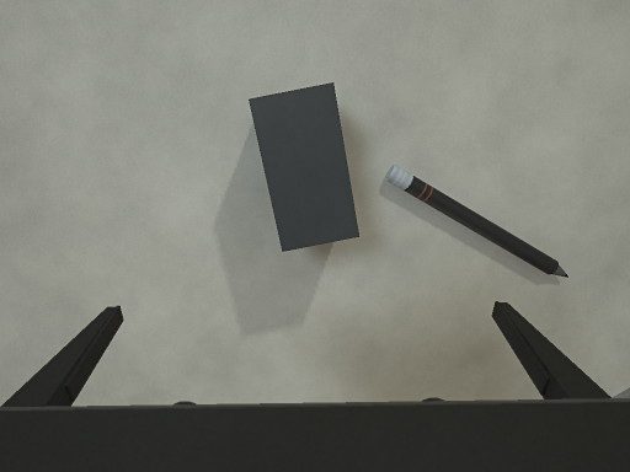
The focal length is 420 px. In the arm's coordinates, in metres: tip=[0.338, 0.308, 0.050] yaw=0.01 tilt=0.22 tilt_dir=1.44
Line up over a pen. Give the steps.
Pen: at (473, 220)
Where the gripper would land: (302, 227)
Gap right in the picture ≈ 0.108 m
Gap up in the picture ≈ -0.010 m
Picture right, in the arm's axes = (cos(yaw), sin(yaw)) = (cos(0.01), sin(0.01)) = (1.000, 0.010)
Picture up, in the arm's axes = (-sin(yaw), cos(yaw)) = (-0.010, 1.000)
Move = gap right · picture right + gap up · picture up = 0.108 · (1.000, 0.010) + (-0.010) · (-0.010, 1.000) = (0.108, -0.009) m
New position = tip + move = (0.338, 0.308) + (0.108, -0.009) = (0.446, 0.299) m
Distance to move = √(0.108² + (-0.009)²) = 0.108 m
Lined up already (within 0.02 m)? 0.108 ≥ 0.02, so no
